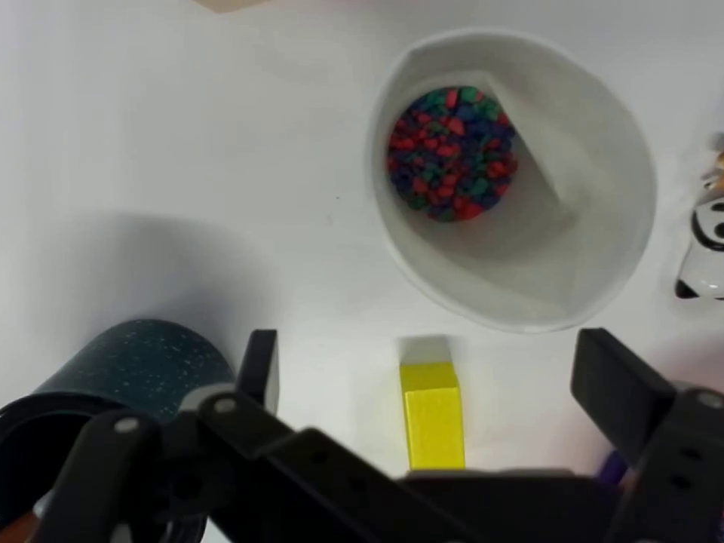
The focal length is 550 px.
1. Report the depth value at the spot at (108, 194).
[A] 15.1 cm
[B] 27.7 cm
B
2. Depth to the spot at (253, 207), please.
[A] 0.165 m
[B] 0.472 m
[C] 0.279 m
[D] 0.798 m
C
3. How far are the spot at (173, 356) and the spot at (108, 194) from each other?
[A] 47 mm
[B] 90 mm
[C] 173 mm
B
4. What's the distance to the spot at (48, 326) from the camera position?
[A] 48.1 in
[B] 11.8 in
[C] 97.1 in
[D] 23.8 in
B
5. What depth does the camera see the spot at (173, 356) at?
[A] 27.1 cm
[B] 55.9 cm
A
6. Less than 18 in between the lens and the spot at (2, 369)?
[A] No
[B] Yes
B
